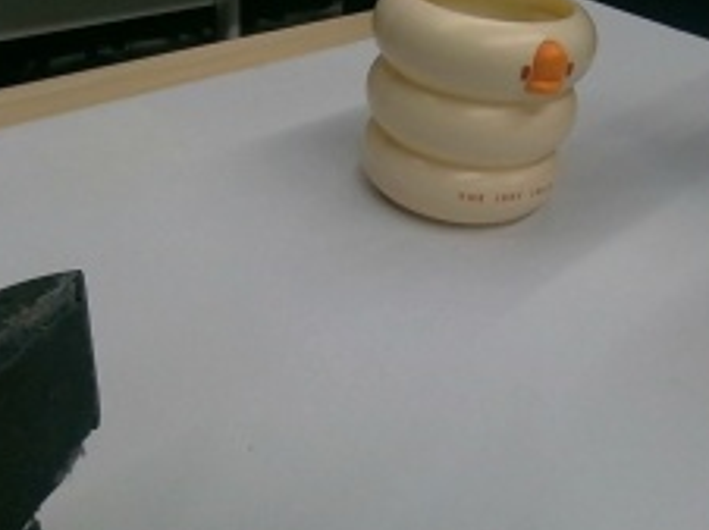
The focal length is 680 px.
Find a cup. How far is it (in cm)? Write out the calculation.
Location: (481, 98)
Opposite edges: (369, 90), (575, 106)
Apparent span = √((575 − 369)² + (106 − 90)²) = 207 px
Physical span ≈ 9.5 cm
Depth = focal length × physical span / apparent span = 680 × 9.5 / 207 = 31.2 cm
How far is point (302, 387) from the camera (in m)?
0.24
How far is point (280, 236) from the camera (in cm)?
31.6
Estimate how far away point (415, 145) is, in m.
0.31
